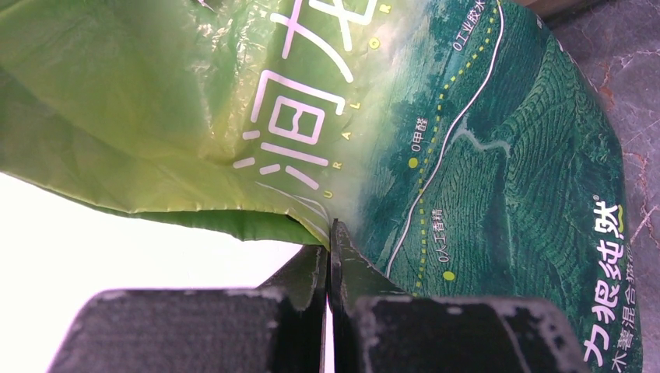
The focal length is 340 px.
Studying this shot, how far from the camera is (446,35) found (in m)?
0.14

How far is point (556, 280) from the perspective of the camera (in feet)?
0.48

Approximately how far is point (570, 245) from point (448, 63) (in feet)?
0.32

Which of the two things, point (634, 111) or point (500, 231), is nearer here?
point (500, 231)

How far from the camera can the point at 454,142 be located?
0.15m

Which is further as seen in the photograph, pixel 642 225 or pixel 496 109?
pixel 642 225

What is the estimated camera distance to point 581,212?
0.15 metres

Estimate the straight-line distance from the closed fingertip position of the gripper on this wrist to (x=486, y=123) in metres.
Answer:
0.08

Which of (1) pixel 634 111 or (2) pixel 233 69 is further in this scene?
(1) pixel 634 111

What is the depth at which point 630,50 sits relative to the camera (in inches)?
8.21

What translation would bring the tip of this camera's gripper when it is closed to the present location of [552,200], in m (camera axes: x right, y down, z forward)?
(0.101, -0.012, 0.003)

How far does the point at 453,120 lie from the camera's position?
0.483 ft

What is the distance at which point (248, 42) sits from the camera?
14.1 cm

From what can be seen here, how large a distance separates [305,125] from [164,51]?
0.07m

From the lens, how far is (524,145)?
15.2 centimetres

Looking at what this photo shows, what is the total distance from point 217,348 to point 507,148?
0.502 ft

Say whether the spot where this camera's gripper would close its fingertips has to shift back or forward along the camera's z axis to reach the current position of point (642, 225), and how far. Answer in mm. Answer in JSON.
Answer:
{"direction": "forward", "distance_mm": 66}

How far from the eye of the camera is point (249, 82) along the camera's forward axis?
141 millimetres

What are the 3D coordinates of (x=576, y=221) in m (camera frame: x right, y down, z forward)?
(0.110, 0.016, 0.153)

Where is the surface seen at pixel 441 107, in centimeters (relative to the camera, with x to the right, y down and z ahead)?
(4.6, -3.5, 14.6)

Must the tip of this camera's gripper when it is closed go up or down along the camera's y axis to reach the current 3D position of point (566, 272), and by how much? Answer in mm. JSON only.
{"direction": "down", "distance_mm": 19}

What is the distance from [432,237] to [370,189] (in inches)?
1.32

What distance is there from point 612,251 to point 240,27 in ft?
0.64

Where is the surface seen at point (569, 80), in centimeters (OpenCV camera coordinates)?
(11.4, -5.2, 16.2)

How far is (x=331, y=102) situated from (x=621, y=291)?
155mm
